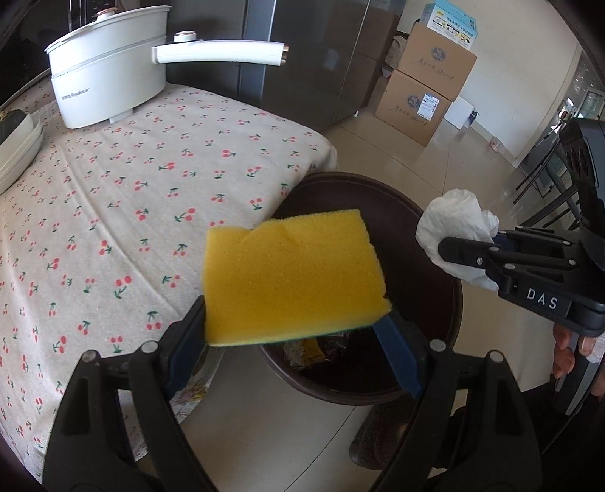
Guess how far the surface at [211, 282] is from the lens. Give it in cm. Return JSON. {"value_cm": 10.1}
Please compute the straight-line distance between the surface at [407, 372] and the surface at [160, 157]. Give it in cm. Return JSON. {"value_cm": 27.2}
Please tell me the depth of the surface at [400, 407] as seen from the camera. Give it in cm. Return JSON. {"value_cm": 31.5}
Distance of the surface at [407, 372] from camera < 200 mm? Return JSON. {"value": true}
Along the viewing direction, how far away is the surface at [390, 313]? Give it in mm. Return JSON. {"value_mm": 93}
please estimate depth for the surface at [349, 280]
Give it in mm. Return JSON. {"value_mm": 104}
